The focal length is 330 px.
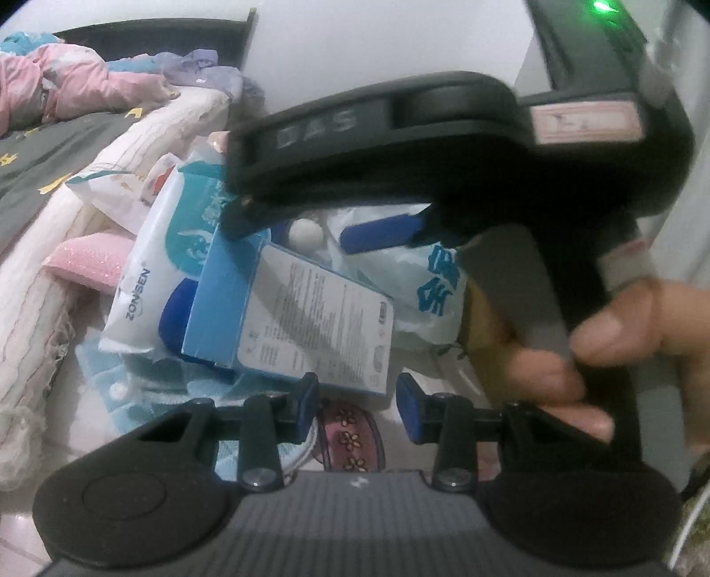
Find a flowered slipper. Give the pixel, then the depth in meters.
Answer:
[351,439], 0.212 meters

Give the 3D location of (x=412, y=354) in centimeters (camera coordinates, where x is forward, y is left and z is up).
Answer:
(29.6, -4.7, -4.8)

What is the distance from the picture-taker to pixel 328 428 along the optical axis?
211mm

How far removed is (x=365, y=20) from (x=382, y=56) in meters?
0.27

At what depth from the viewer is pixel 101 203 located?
213mm

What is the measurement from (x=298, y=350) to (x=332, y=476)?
136 millimetres

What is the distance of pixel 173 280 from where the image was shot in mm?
166

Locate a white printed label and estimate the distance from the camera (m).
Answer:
(310, 319), 0.203 m

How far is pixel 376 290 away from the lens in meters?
0.25

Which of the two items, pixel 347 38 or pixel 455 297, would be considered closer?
pixel 455 297

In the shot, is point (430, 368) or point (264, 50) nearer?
point (430, 368)

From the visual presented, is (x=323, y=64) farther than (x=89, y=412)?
Yes

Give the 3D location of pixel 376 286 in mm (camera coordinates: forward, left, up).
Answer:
(249, -12, 12)

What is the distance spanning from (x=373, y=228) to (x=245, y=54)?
194.7cm

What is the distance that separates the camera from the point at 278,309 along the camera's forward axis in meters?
0.19

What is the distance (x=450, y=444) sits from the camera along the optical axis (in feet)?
0.24

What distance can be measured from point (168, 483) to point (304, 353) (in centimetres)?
14.5

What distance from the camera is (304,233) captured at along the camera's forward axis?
0.796ft

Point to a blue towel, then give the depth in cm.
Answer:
(133,381), 15.9 cm

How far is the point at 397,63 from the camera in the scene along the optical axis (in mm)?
1637
